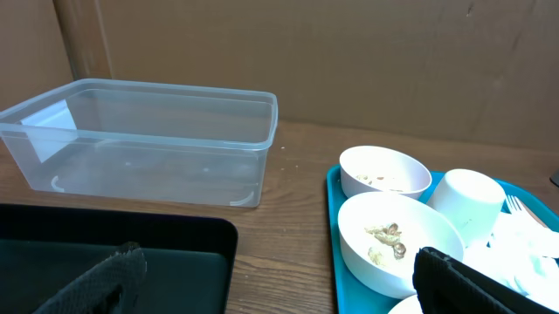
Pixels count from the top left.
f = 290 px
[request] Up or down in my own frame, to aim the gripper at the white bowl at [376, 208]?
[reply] Go down.
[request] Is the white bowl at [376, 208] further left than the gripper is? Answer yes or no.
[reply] no
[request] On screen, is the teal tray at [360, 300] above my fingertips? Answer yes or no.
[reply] No.
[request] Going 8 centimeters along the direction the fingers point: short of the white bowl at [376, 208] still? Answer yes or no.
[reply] yes
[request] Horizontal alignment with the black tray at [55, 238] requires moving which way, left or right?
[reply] The answer is left.
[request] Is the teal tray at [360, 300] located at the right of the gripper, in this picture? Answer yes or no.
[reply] yes
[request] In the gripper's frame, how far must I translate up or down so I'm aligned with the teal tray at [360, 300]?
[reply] The up/down offset of the teal tray at [360, 300] from the tool axis, in the end effector's frame, is 0.162 meters down.
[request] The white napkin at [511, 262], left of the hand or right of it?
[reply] Pretty sure it's right.
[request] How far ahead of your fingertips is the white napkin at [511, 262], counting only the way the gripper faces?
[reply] 0.144 meters or so.
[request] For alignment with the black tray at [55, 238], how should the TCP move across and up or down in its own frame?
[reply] You'd move 0.233 meters to the left and 0.131 meters down.
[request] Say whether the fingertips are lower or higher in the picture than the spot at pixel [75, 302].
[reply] The fingertips are higher in the picture.
